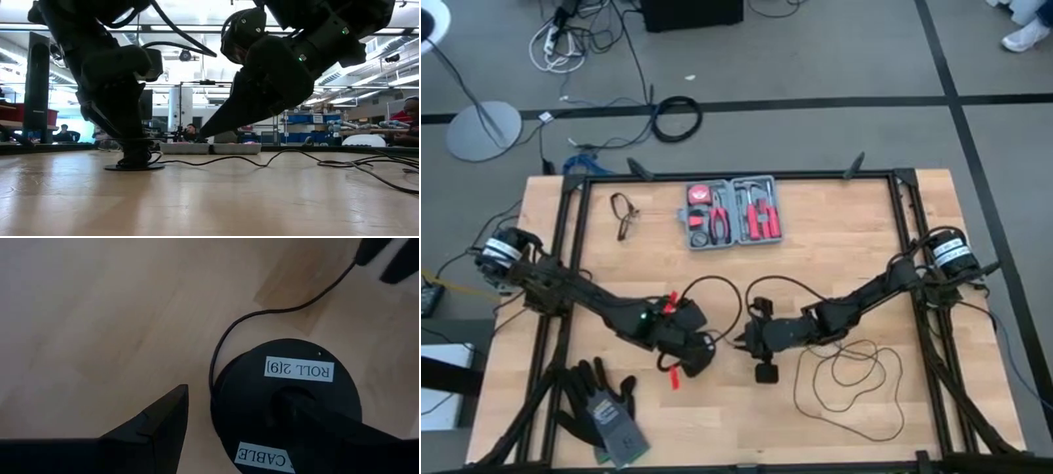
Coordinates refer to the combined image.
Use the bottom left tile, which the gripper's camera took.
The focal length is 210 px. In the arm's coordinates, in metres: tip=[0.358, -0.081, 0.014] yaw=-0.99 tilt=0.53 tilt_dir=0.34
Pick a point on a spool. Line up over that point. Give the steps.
Spool: at (287, 395)
Going straight down, the gripper lands at: (230, 395)
Error right in the picture ≈ 0.020 m
Error up in the picture ≈ 0.000 m
Picture right, in the arm's axes = (cos(yaw), sin(yaw)) = (cos(-0.99), sin(-0.99)) = (0.549, -0.836)
Picture up, in the arm's axes = (-sin(yaw), cos(yaw)) = (0.836, 0.549)
Move = error right × picture right + error up × picture up = 0.020 × (0.549, -0.836) + 0.000 × (0.836, 0.549) = (0.011, -0.017) m
Goal = tip + move = (0.358, -0.081) + (0.011, -0.017) = (0.369, -0.098) m
Length of the move = √(0.011² + (-0.017)²) = 0.02025 m
Lined up to begin with (within 0.02 m)? 0.02025 ≥ 0.02, so no
